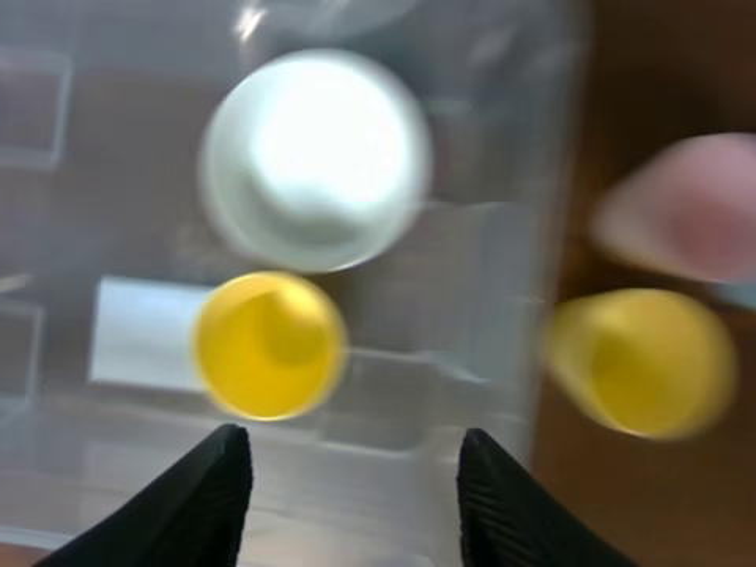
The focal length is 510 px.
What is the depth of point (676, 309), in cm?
26.8
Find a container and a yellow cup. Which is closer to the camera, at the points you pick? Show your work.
Container: pixel (25, 181), depth ≈ 35.8 cm
Yellow cup: pixel (641, 352), depth ≈ 29.9 cm
Comparison: 29.9 < 35.8
Closer: yellow cup
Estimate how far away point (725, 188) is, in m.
0.268
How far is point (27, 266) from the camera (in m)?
0.359
